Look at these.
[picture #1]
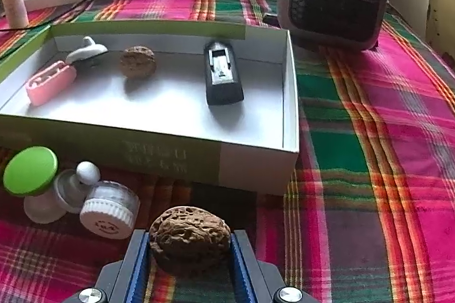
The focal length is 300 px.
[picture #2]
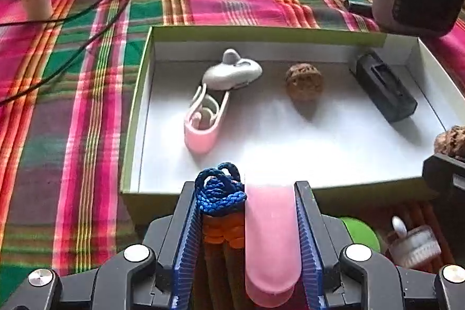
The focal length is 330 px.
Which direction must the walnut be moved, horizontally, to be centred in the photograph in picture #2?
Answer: left
